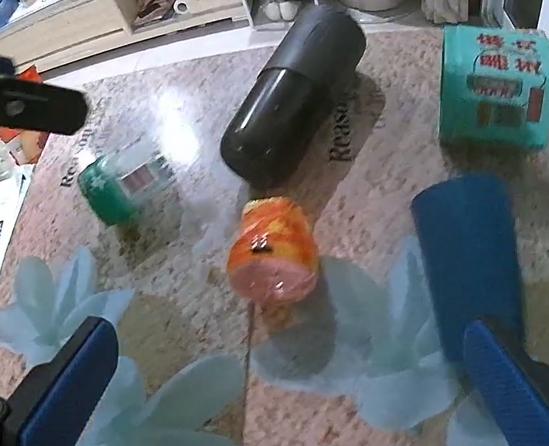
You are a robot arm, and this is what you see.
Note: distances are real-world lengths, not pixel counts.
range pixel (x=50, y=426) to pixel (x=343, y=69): 34.9 cm
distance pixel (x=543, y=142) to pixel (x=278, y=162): 21.2 cm
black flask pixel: (x=293, y=99)
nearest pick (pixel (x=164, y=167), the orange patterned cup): the orange patterned cup
